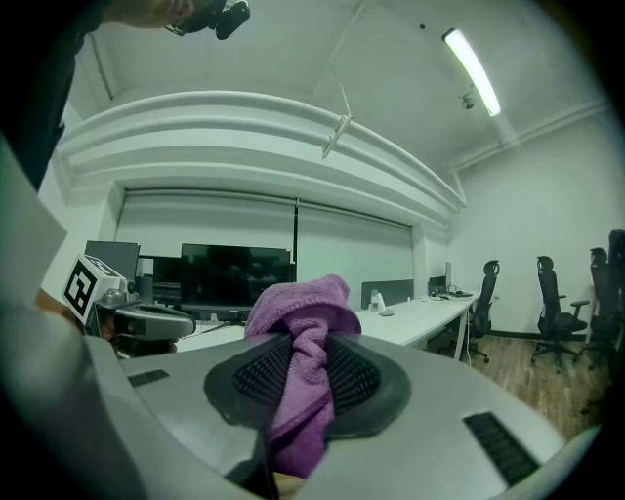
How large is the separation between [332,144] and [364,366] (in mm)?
1216

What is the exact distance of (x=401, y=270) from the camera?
1.797m

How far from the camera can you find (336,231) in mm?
1490

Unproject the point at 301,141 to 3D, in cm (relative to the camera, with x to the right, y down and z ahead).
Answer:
(-8.2, -81.4, 90.4)

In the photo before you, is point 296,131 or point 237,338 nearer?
point 237,338

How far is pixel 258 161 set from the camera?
1046mm

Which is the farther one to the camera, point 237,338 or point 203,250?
point 203,250

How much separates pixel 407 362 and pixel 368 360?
1.9 centimetres

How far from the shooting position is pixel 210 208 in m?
1.066

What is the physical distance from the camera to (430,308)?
3.491 ft

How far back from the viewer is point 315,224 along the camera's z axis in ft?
4.651

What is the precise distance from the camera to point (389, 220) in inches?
70.71

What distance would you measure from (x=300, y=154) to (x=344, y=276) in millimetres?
1198

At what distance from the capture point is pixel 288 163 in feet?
3.641

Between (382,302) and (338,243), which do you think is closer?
(382,302)

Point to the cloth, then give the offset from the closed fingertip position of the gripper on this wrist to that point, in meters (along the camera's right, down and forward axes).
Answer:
(301,382), offset (-0.001, 0.039, -0.019)

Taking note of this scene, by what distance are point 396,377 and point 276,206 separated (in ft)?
4.555

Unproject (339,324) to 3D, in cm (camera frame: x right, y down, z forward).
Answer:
(1.9, 5.1, 10.0)
